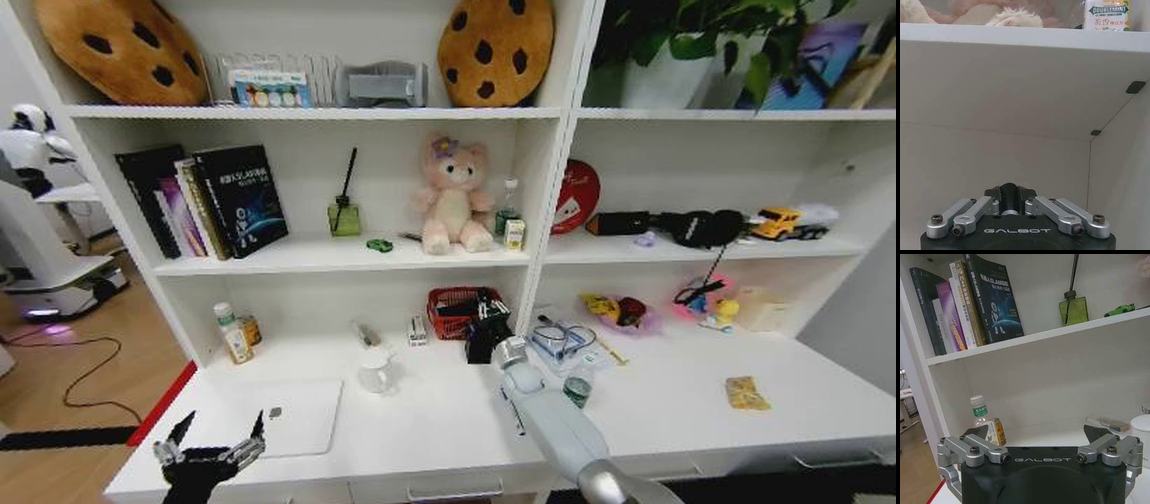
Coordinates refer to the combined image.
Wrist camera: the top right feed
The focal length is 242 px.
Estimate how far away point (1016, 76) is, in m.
0.227
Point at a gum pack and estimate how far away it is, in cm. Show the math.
Location: (1109, 10)
Opposite edges: (1084, 10), (1129, 10)
Size in pixels = 1129 - 1084 = 45 px
Real size ~ 4.0 cm
Depth = focal length * real size / size in pixels = 242 * 4.0 / 45 = 21.5 cm
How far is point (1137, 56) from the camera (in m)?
0.175
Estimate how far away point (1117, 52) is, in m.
0.175
